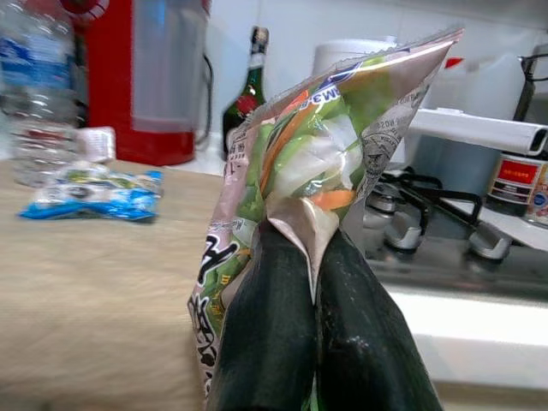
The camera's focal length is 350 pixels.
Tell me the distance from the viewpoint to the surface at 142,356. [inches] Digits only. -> 7.6
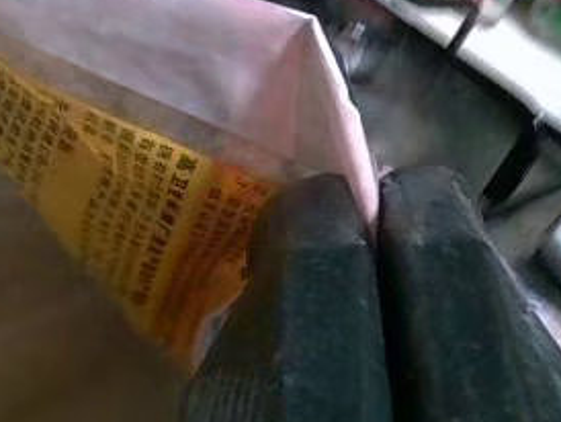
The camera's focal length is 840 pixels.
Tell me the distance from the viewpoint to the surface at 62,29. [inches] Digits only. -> 4.5
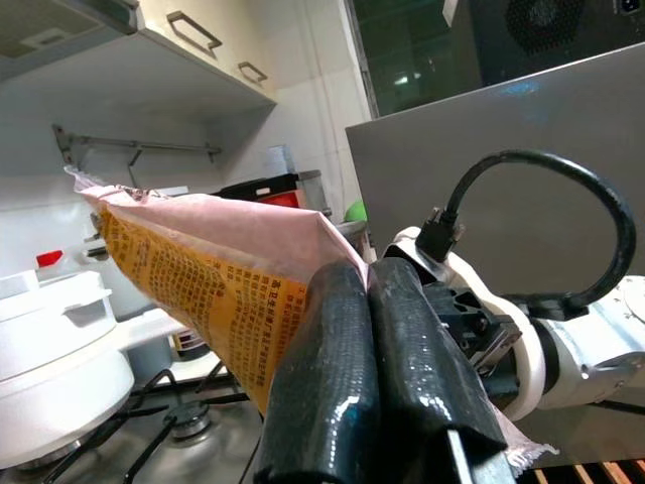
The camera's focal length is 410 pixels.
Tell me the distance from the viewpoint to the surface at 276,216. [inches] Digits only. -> 4.6
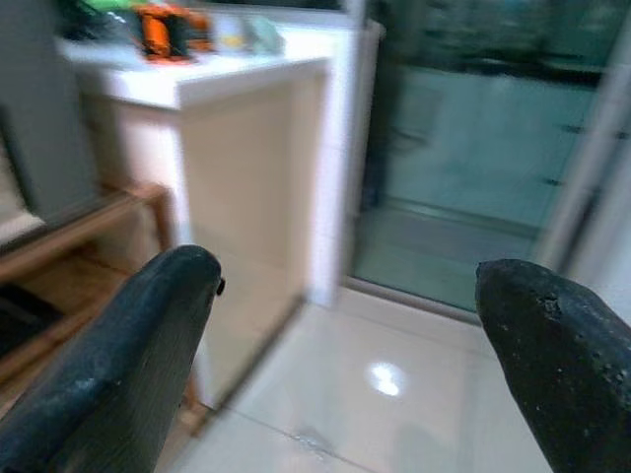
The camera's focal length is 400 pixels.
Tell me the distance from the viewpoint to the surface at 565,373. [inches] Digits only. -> 2.7
